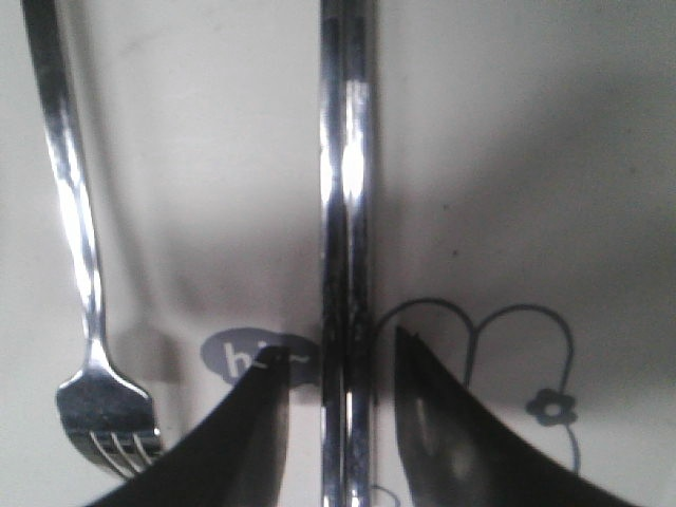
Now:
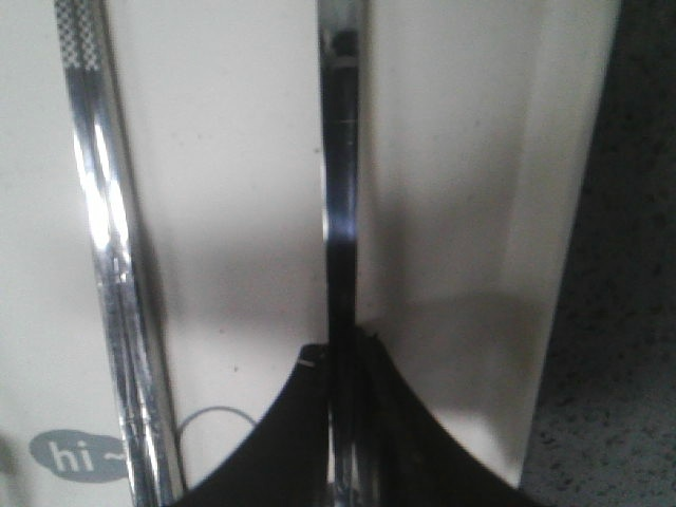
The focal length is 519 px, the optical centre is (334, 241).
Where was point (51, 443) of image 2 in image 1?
[227, 344]
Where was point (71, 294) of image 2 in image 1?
[275, 163]
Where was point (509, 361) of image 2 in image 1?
out of view
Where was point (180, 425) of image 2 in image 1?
[379, 319]
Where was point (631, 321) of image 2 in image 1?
out of view
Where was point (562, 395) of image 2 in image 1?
out of view
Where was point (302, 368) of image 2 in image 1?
on the gripper
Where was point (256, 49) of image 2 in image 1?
out of view
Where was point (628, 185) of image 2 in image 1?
out of view
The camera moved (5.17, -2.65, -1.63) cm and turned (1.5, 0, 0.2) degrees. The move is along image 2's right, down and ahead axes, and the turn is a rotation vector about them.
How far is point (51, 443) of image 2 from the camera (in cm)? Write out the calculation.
Match in image 1: (227, 344)
Lens distortion: small
Corrected for the turn = (227, 344) rotated by (-1.5, 0, -0.2) degrees = (227, 359)
Parallax in x = 227 - 51 = 176 px
Pixels from centre = 227 - 334 = -107 px
Depth = (focal length * move right - pixels from centre * move ahead) / parallax = (519 * 5.17 - (-107) * (-1.63)) / 176 = (2683.23 - 174.41) / 176 = 2508.82 / 176 = 14.3 cm
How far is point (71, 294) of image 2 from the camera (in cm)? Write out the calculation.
Match in image 1: (275, 163)
Lens distortion: small
Corrected for the turn = (275, 163) rotated by (-1.5, 0, -0.2) degrees = (275, 177)
Parallax in x = 275 - 71 = 204 px
Pixels from centre = 275 - 334 = -59 px
Depth = (focal length * move right - pixels from centre * move ahead) / parallax = (519 * 5.17 - (-59) * (-1.63)) / 204 = (2683.23 - 96.17) / 204 = 2587.06 / 204 = 12.7 cm
